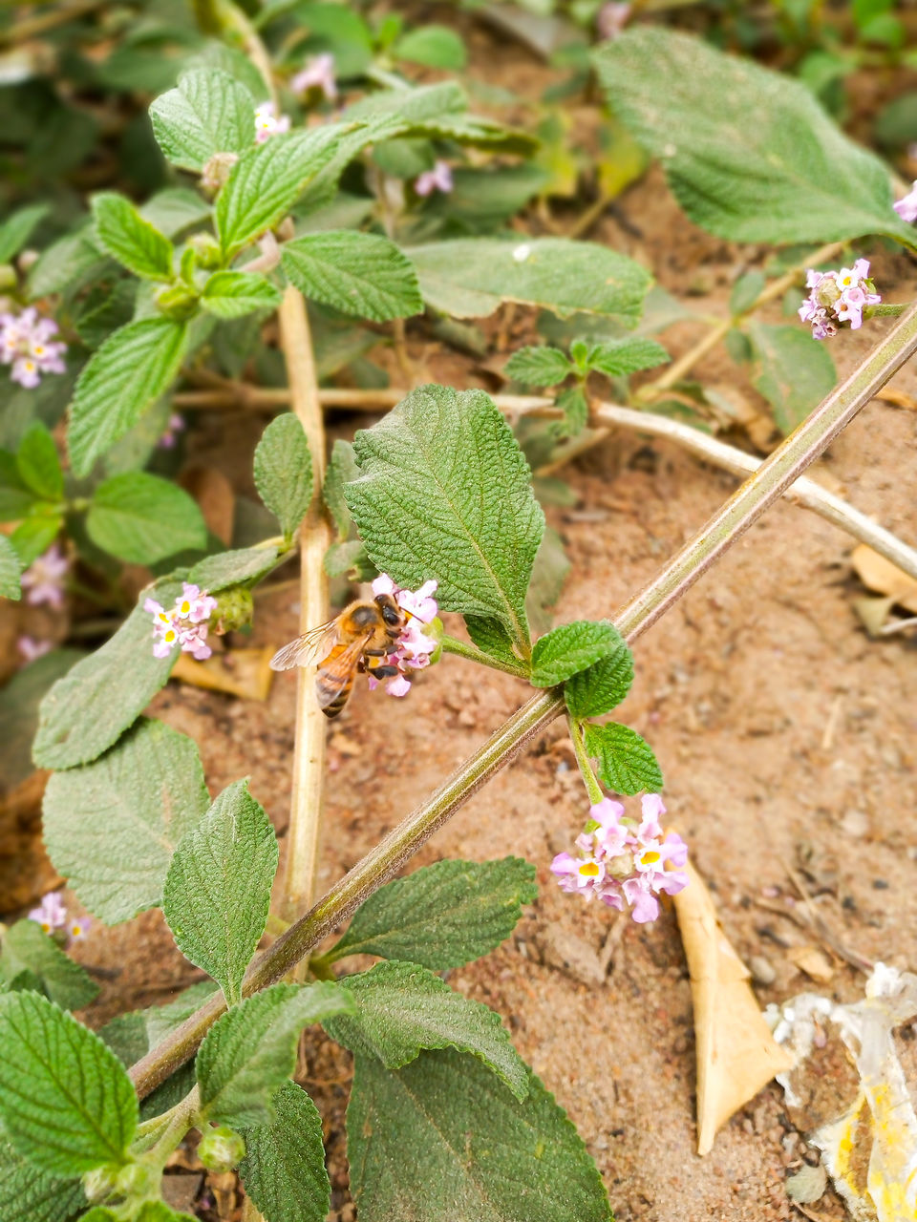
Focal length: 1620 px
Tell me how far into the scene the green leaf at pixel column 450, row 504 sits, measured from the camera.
It's 17.0 centimetres away.
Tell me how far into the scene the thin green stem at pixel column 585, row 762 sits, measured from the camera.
It's 16.2 centimetres away.
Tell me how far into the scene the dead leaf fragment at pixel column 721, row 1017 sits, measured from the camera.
It's 17.9 centimetres away.
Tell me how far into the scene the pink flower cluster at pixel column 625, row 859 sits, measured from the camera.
It's 15.7 centimetres away.
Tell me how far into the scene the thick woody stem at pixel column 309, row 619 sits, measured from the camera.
It's 18.8 centimetres away.
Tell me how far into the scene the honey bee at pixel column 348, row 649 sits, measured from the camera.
It's 16.7 centimetres away.
